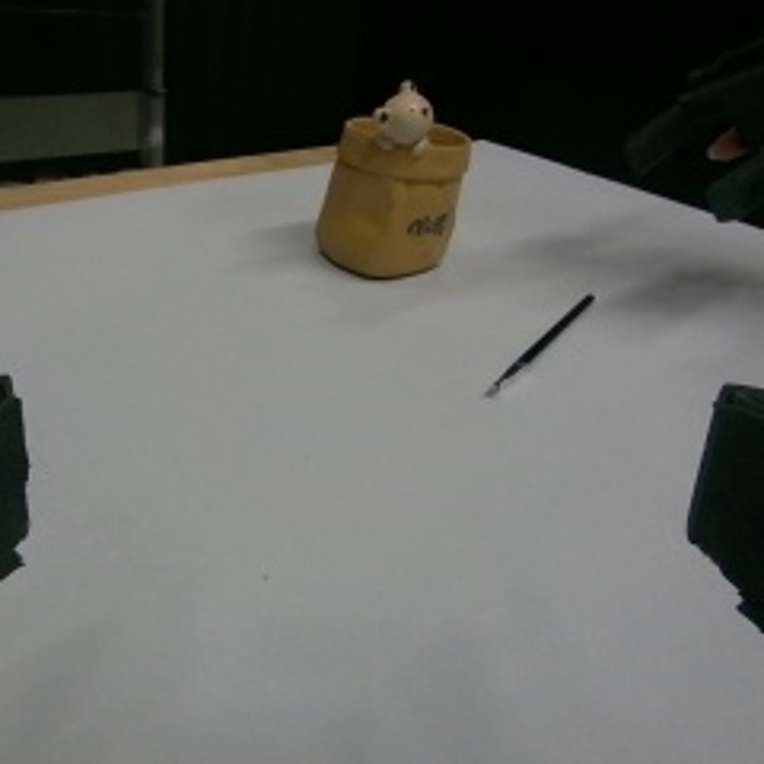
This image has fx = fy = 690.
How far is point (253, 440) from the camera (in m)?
0.268
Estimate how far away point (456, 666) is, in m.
0.193
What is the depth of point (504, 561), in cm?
22.8
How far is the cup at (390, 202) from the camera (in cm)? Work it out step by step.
Actual size ≈ 7.3 cm
Opposite edges: (371, 278), (404, 149)
Apparent size = √((404 − 371)² + (278 − 149)²) = 133 px
Distance = focal length × actual size / apparent size = 690 × 7.3 / 133 = 37.9 cm
